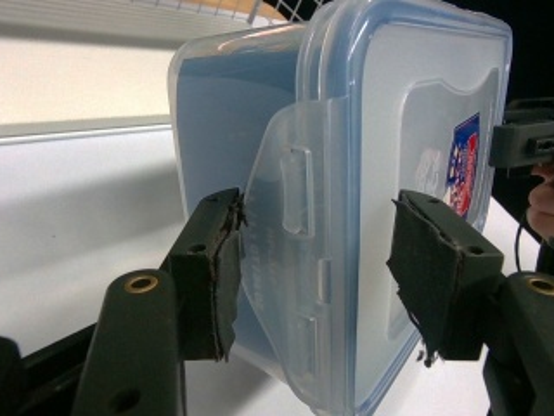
Is it the case that the spot at x=423, y=120 is closer to the camera than the spot at x=430, y=271?
(a) No (b) Yes
-> (a) No
In this photo, does the spot at x=516, y=318 lie less than 30 millimetres from the point the shot was taken from?
(a) No (b) Yes
-> (a) No
Which lies at a shorter distance from the camera: the spot at x=63, y=21 or the spot at x=416, y=77?
(a) the spot at x=416, y=77 (b) the spot at x=63, y=21
-> (a) the spot at x=416, y=77
Identify whichever of the spot at x=125, y=110 and the spot at x=243, y=120 lies farther from the camera.
(a) the spot at x=243, y=120 (b) the spot at x=125, y=110
-> (b) the spot at x=125, y=110
